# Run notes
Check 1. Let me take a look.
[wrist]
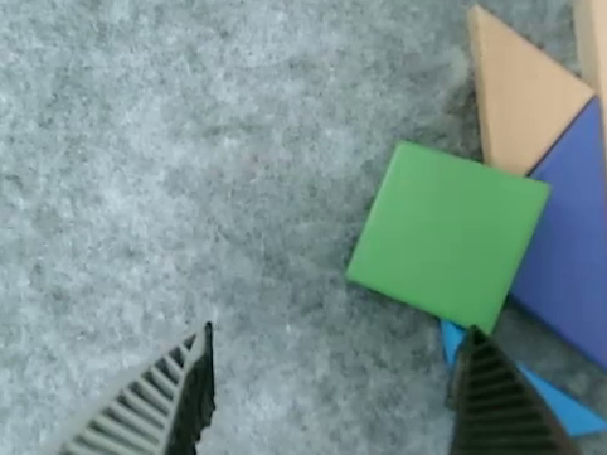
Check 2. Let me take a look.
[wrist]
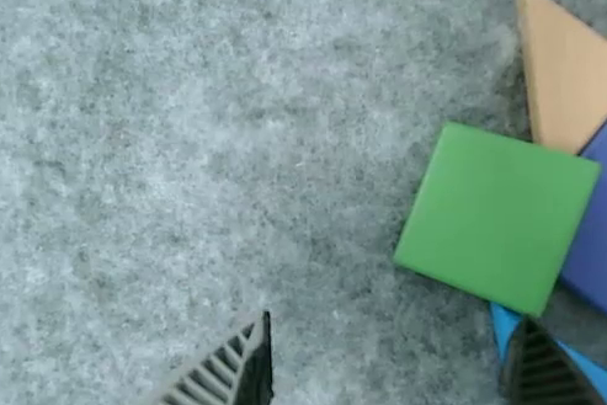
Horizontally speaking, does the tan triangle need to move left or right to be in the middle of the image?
Left.

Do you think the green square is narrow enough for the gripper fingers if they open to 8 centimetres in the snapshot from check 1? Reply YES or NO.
YES.

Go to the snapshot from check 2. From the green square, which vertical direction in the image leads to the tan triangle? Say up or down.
Up.

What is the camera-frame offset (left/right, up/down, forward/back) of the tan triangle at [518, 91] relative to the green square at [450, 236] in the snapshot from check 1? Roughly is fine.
2 centimetres right, 3 centimetres up, 1 centimetre forward.

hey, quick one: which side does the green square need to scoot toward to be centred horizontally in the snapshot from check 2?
Left.

